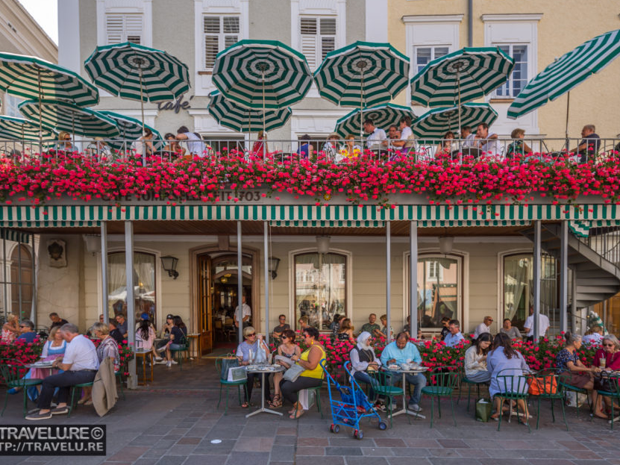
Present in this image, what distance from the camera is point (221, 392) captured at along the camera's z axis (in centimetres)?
742

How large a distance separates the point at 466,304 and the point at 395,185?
6.01 m

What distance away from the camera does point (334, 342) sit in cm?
738

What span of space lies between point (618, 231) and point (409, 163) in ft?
23.7

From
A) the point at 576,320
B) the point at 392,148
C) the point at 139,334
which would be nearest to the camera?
the point at 392,148

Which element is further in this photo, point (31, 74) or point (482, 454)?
point (31, 74)

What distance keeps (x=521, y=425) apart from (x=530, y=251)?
22.2 ft

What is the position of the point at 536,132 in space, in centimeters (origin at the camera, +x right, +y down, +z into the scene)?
(652, -287, 1168)

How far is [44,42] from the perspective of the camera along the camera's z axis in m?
20.4

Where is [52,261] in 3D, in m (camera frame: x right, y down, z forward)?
(-6.90, 0.77, 11.73)

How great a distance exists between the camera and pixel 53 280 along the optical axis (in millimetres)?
11842

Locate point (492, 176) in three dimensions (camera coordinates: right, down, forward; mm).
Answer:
(3105, -954, 6979)

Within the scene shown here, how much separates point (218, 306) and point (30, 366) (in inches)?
332

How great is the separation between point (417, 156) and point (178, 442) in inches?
224

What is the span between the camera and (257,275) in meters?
11.8

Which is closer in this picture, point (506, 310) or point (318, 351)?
point (318, 351)

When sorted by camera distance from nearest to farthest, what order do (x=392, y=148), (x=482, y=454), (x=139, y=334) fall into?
(x=482, y=454) → (x=392, y=148) → (x=139, y=334)

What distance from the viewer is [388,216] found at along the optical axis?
294 inches

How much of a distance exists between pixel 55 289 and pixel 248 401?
7.84m

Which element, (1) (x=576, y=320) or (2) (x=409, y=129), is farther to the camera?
(1) (x=576, y=320)

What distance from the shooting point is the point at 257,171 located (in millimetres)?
7401

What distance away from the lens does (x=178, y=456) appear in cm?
495

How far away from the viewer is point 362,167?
7.19 m
